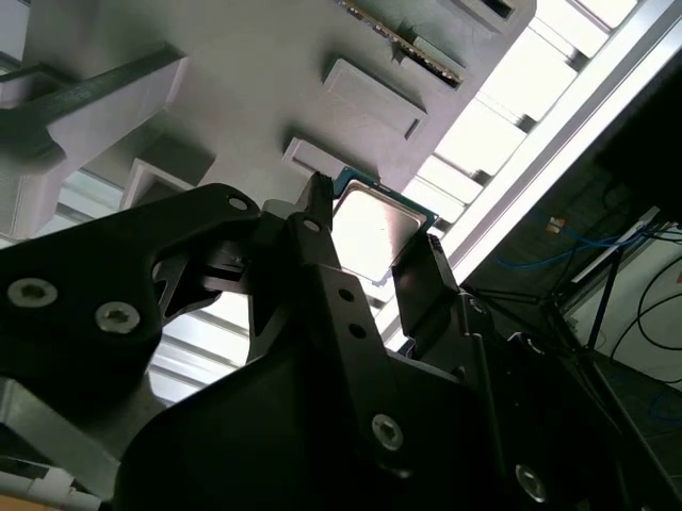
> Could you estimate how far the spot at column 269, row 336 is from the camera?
I'd estimate 4.0 inches.
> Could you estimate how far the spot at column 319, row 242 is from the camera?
I'd estimate 4.2 inches.
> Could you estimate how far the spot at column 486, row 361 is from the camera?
I'd estimate 3.7 inches.
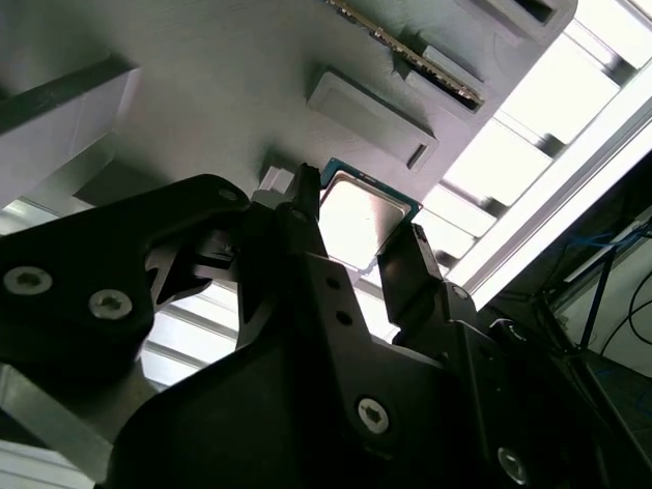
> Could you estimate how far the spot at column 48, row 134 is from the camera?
I'd estimate 5.0 inches.
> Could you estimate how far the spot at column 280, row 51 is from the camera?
I'd estimate 6.6 inches.
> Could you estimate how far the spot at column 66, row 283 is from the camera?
I'd estimate 2.6 inches.
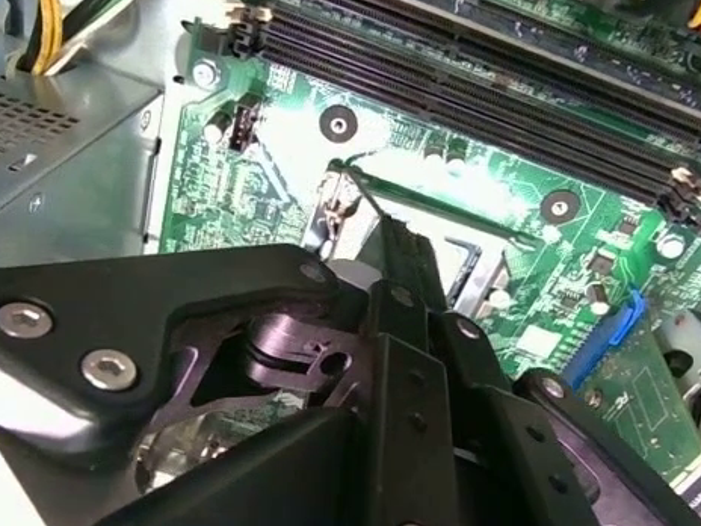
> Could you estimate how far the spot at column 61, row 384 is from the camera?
I'd estimate 2.6 inches.
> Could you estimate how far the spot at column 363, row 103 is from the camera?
I'd estimate 7.3 inches.
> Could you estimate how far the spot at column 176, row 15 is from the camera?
I'd estimate 7.4 inches.
